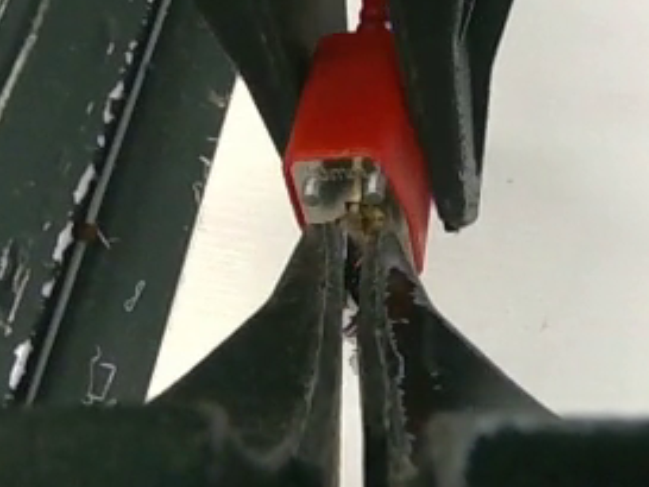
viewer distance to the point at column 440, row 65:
146 mm
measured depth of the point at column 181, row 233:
366 mm
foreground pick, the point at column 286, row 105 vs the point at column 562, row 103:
the point at column 286, row 105
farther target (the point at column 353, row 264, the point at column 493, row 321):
the point at column 493, row 321
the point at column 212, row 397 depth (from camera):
83 mm
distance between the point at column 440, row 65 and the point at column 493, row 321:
205 mm
